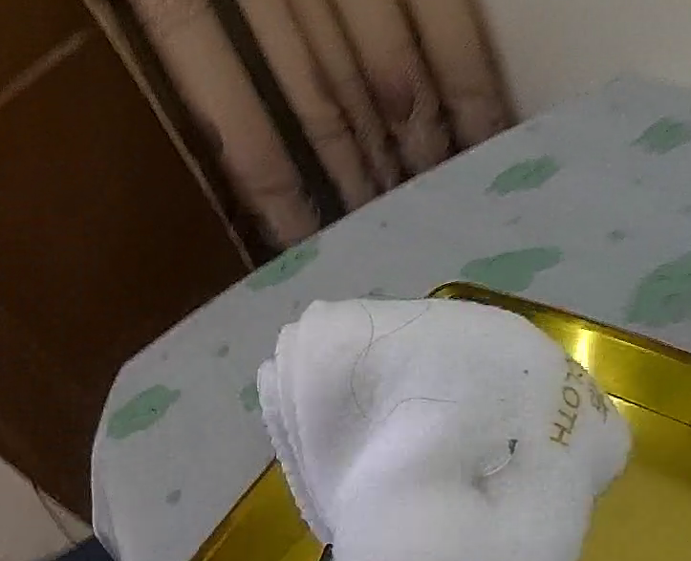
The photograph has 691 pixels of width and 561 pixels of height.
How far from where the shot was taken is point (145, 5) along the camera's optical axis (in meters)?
0.60

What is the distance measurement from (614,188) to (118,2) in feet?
1.89

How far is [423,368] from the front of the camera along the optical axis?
10.6cm

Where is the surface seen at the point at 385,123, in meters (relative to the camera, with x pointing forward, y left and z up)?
(0.786, -0.048, 0.215)

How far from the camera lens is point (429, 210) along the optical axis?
0.42 m

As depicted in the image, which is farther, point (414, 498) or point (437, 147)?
point (437, 147)

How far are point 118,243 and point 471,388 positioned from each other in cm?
82.4

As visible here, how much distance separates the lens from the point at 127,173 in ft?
2.63

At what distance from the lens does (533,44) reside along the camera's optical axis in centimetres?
69.2

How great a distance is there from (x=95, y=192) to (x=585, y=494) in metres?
0.83

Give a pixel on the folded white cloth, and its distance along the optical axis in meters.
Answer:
(443, 487), 0.090 meters

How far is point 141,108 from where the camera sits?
2.525 feet

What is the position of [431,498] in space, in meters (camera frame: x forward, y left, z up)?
(0.089, -0.014, -0.035)

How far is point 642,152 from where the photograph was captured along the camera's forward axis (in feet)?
1.29

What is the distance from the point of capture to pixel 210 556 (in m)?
0.21

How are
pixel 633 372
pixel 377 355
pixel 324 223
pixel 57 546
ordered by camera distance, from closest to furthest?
pixel 377 355 < pixel 633 372 < pixel 324 223 < pixel 57 546

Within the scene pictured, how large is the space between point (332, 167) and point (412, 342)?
26.99 inches

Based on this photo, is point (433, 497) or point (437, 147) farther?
point (437, 147)
